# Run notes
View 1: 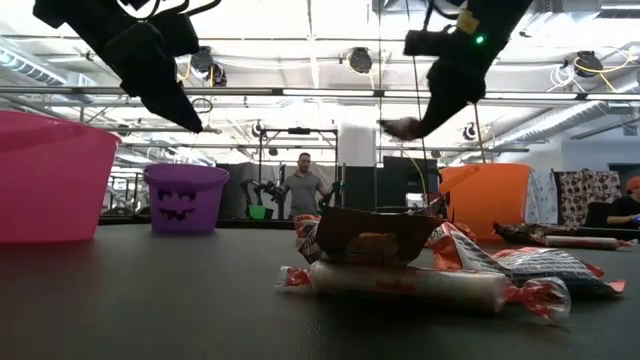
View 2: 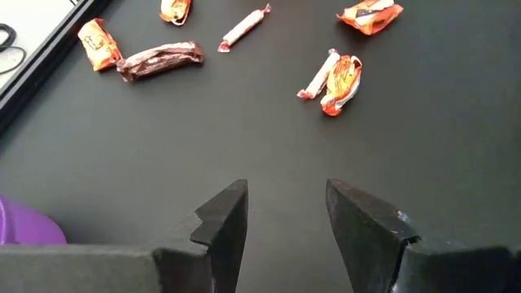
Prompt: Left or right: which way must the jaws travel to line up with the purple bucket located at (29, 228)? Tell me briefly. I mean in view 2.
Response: Relative to the end effector, the purple bucket located at (29, 228) falls on the left.

